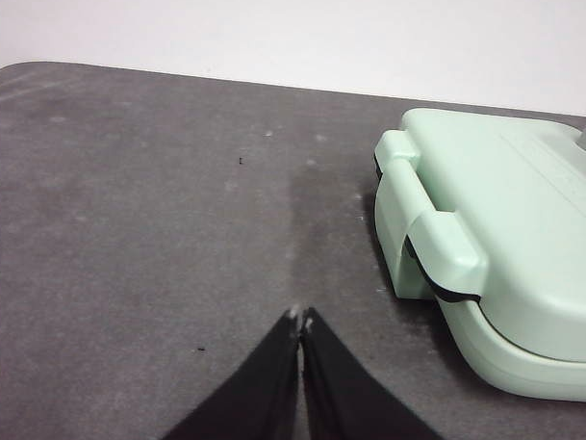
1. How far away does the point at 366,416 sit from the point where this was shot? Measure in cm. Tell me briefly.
The camera is separated from the point at 366,416 by 7.1 centimetres.
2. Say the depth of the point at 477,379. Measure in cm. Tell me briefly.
From where the picture was taken, the point at 477,379 is about 25.7 centimetres away.
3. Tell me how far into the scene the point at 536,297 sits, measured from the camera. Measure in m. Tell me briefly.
Seen from the camera, the point at 536,297 lies at a depth of 0.194 metres.
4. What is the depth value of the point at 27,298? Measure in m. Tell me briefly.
Measured from the camera, the point at 27,298 is 0.271 metres away.
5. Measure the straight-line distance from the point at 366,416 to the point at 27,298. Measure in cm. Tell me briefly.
As the crow flies, the point at 366,416 to the point at 27,298 is 26.5 centimetres.
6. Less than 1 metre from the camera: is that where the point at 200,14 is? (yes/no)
yes
